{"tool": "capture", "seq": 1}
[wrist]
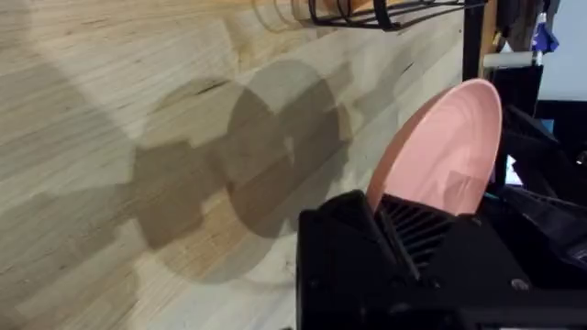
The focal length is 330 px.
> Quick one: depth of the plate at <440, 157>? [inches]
9.4 inches
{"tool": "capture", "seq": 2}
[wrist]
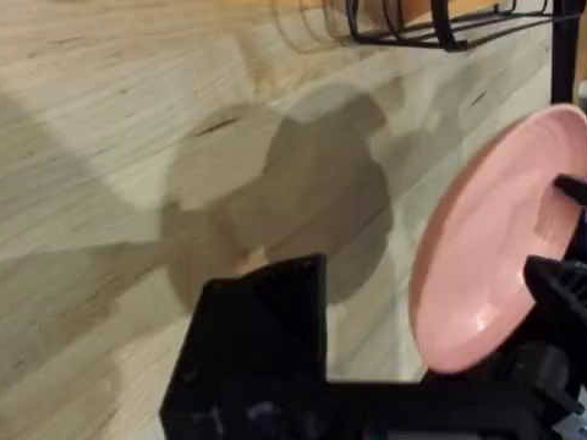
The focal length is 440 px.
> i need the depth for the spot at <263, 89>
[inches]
11.4 inches
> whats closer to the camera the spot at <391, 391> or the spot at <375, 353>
The spot at <391, 391>
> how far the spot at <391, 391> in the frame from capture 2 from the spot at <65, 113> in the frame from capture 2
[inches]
7.3 inches
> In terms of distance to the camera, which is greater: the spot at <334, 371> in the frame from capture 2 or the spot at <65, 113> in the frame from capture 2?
The spot at <334, 371> in the frame from capture 2
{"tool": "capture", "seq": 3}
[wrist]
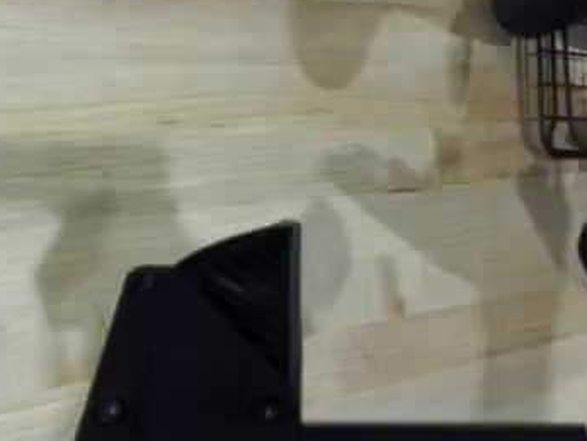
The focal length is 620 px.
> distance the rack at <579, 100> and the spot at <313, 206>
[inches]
10.8 inches
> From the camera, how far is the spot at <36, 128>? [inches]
14.0 inches
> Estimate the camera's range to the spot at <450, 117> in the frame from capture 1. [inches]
8.9 inches
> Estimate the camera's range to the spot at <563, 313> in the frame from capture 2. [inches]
6.0 inches
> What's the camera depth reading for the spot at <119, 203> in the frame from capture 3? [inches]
14.6 inches
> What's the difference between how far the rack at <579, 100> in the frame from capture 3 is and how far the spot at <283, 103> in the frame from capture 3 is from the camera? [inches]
4.4 inches
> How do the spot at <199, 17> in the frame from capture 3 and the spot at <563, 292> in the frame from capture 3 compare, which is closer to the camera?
The spot at <199, 17> in the frame from capture 3
